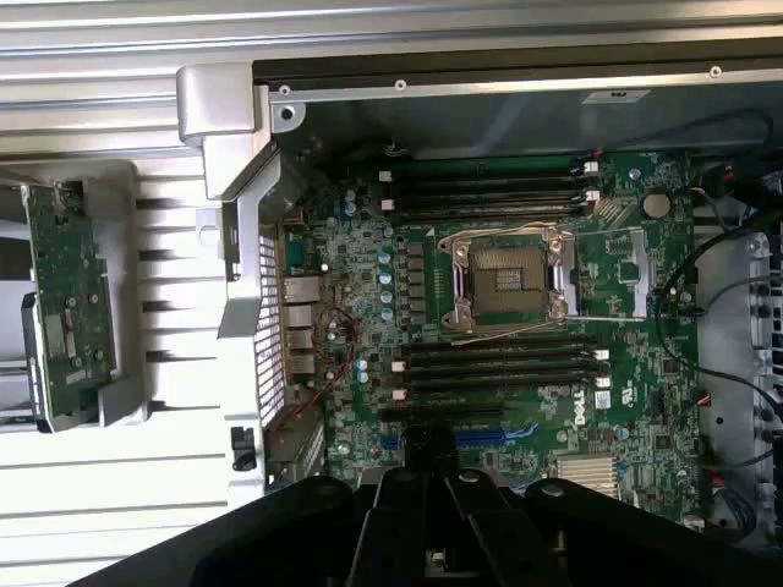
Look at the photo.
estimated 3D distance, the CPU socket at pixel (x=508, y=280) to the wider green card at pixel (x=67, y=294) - 12.0 in.
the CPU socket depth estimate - 14.1 in.
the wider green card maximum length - 6.3 in.
